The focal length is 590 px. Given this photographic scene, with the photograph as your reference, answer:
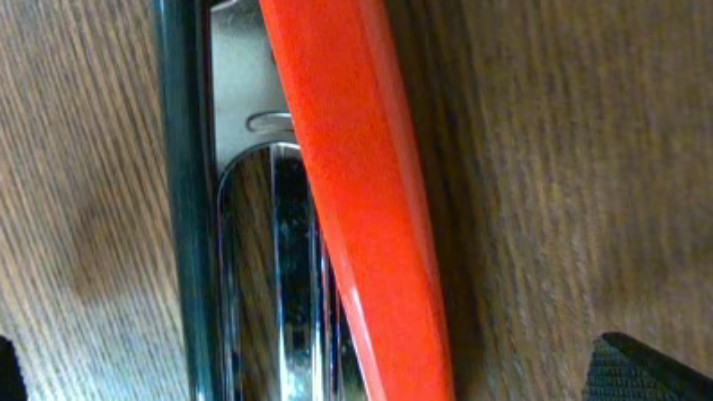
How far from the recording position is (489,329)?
0.117 metres

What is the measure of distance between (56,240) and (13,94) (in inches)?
1.10

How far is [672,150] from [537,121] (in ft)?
0.084

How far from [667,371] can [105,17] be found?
0.337ft

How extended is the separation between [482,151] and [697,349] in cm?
5.9

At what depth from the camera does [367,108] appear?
8.0cm

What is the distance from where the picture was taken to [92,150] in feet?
0.337

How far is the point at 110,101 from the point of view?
10.1 cm

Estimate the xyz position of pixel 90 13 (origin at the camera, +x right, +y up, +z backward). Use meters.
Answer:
(-0.047, 0.033, -0.097)

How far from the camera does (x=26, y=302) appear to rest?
0.360 feet

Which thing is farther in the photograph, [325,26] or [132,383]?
[132,383]

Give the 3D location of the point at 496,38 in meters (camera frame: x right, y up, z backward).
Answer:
(0.024, 0.028, -0.102)

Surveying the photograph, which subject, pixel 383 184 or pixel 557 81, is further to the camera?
pixel 557 81

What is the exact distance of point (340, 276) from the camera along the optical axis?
3.44 inches

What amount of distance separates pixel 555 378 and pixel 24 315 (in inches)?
4.14

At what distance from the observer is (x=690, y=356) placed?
12.1 centimetres

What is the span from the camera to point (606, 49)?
4.10 inches

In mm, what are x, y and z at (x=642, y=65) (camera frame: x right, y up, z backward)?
(50, 24, -105)

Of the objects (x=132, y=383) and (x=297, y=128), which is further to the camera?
(x=132, y=383)

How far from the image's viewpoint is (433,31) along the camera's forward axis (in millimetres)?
102

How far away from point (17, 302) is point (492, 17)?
0.104 meters
